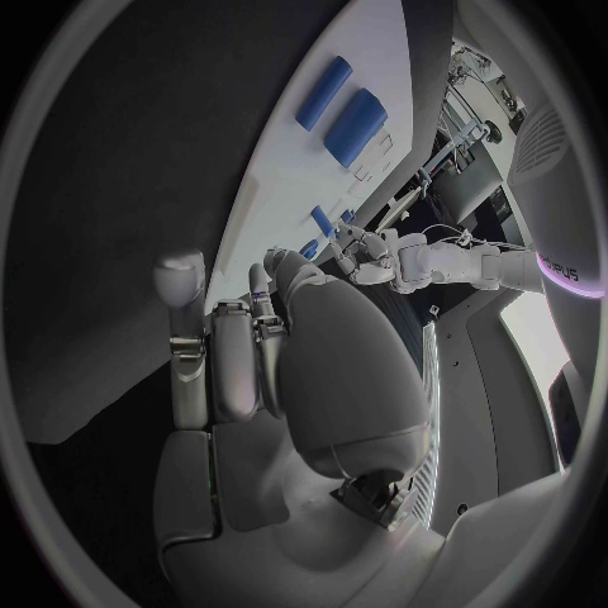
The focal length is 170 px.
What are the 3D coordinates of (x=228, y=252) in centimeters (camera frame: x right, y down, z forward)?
(-7.2, -4.2, 16.3)

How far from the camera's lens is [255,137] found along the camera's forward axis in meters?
0.100

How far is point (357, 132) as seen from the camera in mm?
115

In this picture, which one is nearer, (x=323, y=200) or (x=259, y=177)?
(x=259, y=177)

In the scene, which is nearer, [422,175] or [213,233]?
[213,233]

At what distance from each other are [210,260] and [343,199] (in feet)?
0.815

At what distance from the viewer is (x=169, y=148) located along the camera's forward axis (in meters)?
0.063

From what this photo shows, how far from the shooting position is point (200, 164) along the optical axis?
87mm

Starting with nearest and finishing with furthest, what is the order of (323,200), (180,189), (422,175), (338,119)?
1. (180,189)
2. (338,119)
3. (323,200)
4. (422,175)

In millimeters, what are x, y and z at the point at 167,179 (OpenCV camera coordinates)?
(-82, -62, 76)

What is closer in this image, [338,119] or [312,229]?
[338,119]

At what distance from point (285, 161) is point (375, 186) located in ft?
1.062

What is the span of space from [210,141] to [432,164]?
1619mm

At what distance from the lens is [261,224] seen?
17.3cm

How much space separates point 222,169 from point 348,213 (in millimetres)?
294

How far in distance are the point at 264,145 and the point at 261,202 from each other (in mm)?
42

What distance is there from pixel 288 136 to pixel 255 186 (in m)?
0.042

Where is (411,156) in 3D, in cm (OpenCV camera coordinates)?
(30.8, -32.6, 34.5)

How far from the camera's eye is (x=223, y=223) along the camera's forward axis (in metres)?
0.152

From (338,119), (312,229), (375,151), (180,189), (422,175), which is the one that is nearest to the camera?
(180,189)

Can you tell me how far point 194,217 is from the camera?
117 millimetres

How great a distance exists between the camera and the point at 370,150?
0.559 ft

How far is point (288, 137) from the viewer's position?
0.110 meters
